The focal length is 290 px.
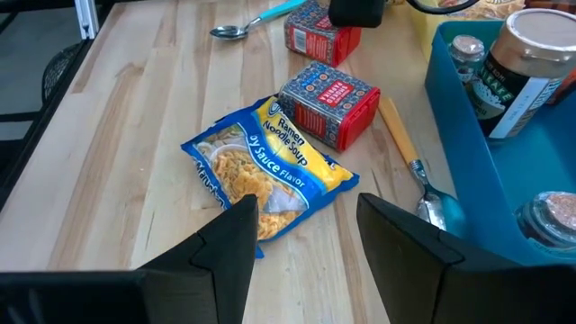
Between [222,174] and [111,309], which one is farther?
[222,174]

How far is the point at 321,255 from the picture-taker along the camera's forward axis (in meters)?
0.24

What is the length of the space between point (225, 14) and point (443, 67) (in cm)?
34.6

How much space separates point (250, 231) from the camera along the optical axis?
90 mm

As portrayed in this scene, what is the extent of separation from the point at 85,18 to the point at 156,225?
392mm

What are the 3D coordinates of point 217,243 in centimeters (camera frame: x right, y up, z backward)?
(-1.6, -1.9, -6.8)

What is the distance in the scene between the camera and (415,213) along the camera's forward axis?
0.26 metres

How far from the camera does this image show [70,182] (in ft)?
0.97

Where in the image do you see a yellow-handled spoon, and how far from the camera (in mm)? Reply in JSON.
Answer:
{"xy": [409, 148], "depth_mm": 290}

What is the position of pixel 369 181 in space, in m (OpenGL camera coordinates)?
(0.080, -0.019, -0.280)

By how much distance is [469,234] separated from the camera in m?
0.24

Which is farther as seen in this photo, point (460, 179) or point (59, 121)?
point (59, 121)

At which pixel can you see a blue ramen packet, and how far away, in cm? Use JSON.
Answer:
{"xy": [261, 171], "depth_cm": 25.4}

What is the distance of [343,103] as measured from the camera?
0.28m

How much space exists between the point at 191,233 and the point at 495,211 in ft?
0.78

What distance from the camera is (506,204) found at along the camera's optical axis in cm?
18.9

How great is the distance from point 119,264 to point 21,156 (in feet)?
0.62

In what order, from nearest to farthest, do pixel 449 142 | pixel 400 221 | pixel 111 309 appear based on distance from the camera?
pixel 111 309, pixel 400 221, pixel 449 142

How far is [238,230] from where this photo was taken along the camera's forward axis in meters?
0.08
